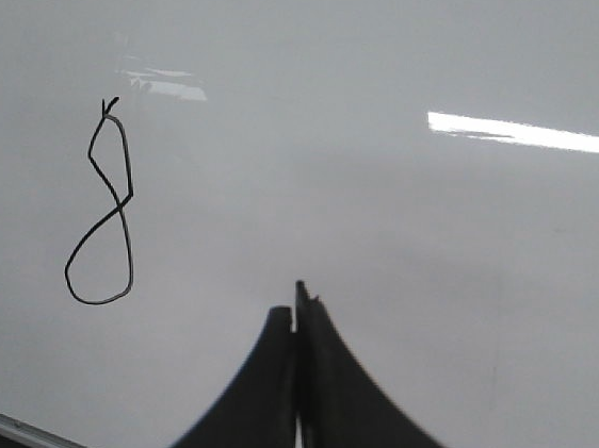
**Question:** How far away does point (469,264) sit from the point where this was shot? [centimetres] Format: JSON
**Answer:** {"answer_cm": 32.2}

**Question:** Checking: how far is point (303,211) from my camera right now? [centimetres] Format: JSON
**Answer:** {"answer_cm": 35.3}

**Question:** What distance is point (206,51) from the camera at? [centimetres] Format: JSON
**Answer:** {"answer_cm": 36.4}

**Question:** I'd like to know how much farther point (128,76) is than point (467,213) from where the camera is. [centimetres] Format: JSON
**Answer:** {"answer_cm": 6.7}

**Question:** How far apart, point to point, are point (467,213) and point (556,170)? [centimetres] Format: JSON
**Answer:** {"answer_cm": 5.4}

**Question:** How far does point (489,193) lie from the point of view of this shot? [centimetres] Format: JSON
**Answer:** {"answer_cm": 31.5}

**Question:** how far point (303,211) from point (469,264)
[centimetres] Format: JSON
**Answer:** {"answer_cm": 11.0}

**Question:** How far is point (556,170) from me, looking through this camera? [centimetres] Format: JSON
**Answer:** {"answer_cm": 30.3}

